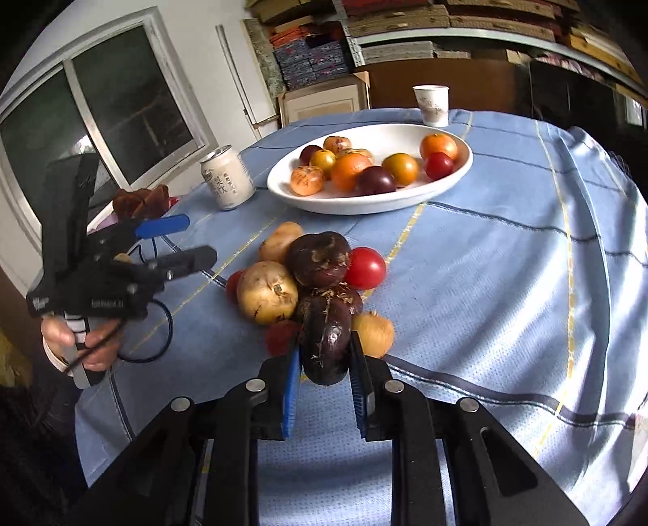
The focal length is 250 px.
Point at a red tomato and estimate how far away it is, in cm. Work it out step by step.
Pixel: (367, 269)
Opposite edges: (362, 289), (371, 248)
Span in the image = √((371 − 362)² + (289 − 248)²) = 42 px
Real span ≈ 2.9 cm
Depth = focal length × real span ÷ span in the image = 250 × 2.9 ÷ 42 = 17.3 cm
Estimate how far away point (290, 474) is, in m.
0.103
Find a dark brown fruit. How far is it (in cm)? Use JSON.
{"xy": [316, 258], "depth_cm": 16.0}
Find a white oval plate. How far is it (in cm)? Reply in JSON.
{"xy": [383, 139], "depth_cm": 34.9}
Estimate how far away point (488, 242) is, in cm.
17.8
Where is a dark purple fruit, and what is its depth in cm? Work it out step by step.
Pixel: (327, 320)
Opposite edges: (323, 385), (326, 297)
Span in the image = √((326 − 323)² + (385 − 297)²) = 88 px
Real span ≈ 4.1 cm
Depth = focal length × real span ÷ span in the image = 250 × 4.1 ÷ 88 = 11.6 cm
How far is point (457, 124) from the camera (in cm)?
38.9
